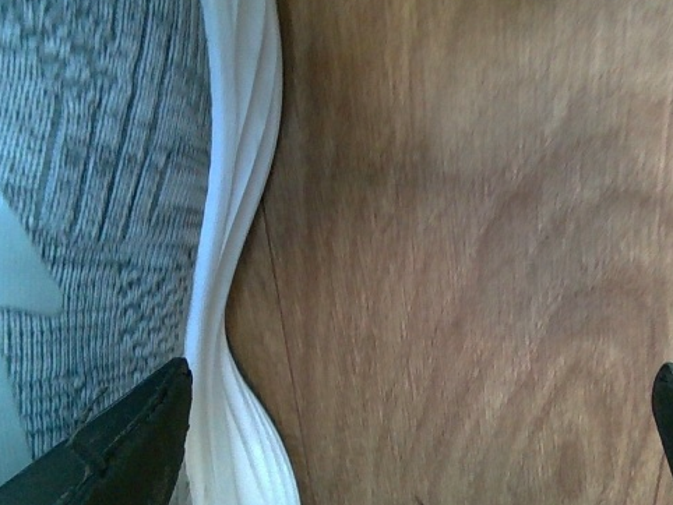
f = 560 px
Operator: Is the grey knit sneaker near [105, 55] to your left, gripper-wise?
Robot: yep
Operator: Say whether I should move up or down, in my camera's view, to point at the grey knit sneaker near [105, 55].
Robot: up
Operator: camera to the grey knit sneaker near [105, 55] distance pls
(in centimeters) Number only.
Robot: 8.6
